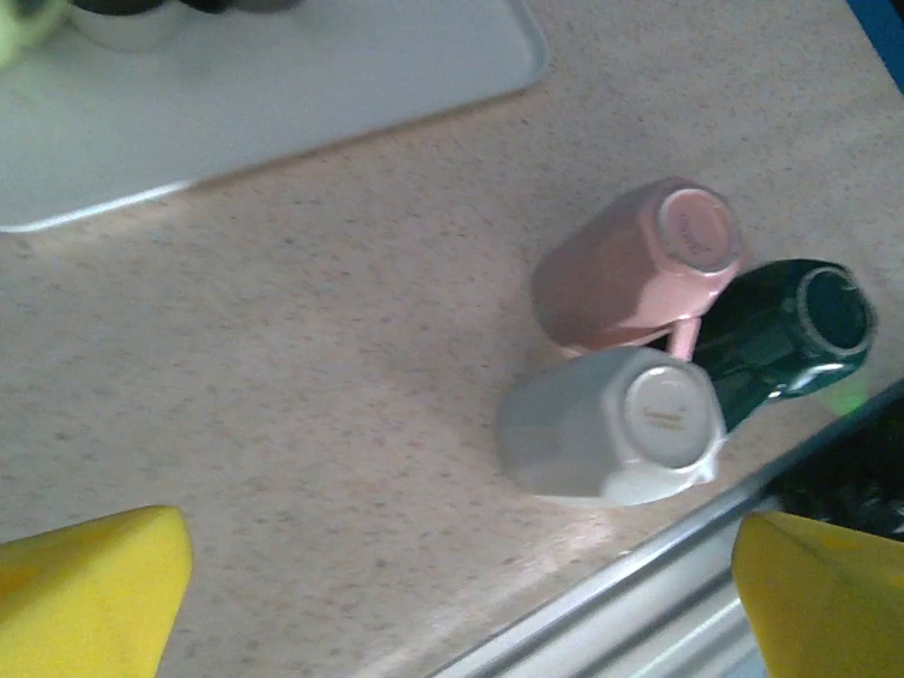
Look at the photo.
> Sweeping across the picture rightward, which of the pink mug near (636, 278) or the dark green mug near (788, 328) gets touched first?
The pink mug.
> Shifting the gripper to the camera's right: is that moving closer to the dark green mug near (788, 328)?
Yes.
